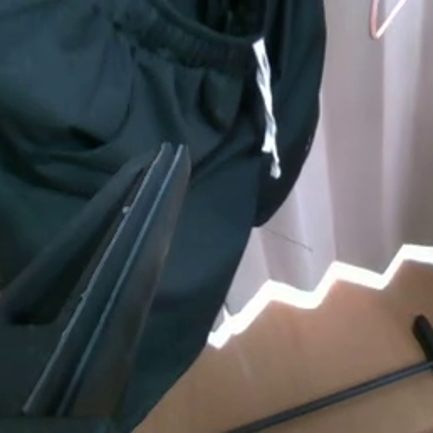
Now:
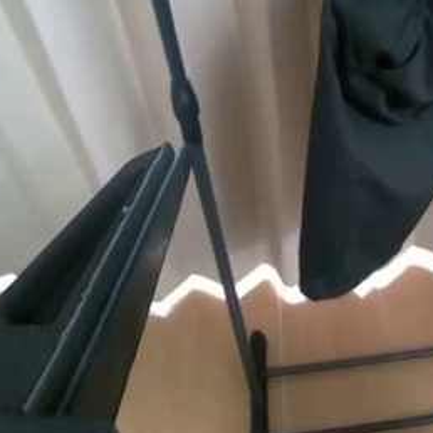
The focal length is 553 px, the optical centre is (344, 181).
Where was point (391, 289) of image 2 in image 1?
[251, 334]
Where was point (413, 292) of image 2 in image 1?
[276, 336]
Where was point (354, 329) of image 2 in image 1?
[211, 398]
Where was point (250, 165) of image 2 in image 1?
hidden
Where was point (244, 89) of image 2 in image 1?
hidden
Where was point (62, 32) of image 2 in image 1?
out of view
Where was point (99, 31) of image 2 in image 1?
out of view
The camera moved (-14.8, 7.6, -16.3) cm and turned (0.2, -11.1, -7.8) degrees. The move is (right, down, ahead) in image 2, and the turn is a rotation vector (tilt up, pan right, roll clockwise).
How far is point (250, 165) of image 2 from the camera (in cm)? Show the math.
In image 1: hidden, so can't triangulate
Depth by eye ≈ 128.9 cm
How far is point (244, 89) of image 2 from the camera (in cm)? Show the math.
In image 1: hidden, so can't triangulate
Depth by eye ≈ 116.0 cm
